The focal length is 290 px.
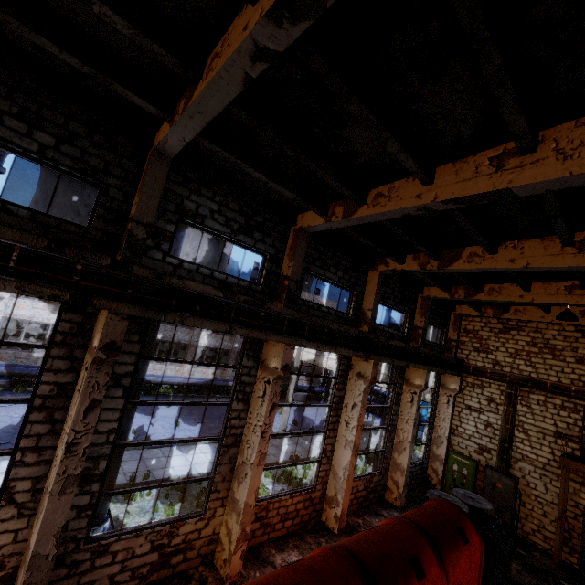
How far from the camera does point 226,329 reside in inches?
285

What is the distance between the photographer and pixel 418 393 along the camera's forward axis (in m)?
14.1

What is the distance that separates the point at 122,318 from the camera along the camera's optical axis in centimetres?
576

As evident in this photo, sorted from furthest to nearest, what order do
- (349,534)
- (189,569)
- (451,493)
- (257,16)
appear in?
(451,493) > (349,534) > (189,569) > (257,16)

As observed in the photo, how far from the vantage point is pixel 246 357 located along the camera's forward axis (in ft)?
28.8

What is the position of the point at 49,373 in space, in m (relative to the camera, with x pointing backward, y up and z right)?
(-5.87, -1.62, -4.87)

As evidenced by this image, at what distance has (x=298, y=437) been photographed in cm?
2116

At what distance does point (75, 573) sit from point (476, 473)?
56.2 ft

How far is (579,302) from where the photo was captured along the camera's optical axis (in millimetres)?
10688

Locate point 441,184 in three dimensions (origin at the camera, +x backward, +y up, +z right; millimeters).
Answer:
(-6059, 2244, 3077)

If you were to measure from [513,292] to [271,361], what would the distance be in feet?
35.2

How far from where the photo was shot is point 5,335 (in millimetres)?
26641

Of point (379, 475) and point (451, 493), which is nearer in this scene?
point (379, 475)

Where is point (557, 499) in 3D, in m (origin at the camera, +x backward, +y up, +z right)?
(-13.05, -9.24, 11.81)

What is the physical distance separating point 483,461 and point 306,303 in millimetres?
13688

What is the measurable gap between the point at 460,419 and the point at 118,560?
659 inches

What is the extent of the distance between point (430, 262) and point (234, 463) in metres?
9.27

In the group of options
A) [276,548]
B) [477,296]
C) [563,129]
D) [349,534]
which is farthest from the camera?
[477,296]

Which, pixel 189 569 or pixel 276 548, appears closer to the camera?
pixel 189 569

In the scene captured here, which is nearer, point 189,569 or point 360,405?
point 189,569

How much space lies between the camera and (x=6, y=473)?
5.55m

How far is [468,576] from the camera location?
873 cm

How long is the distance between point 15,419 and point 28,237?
51.0 ft
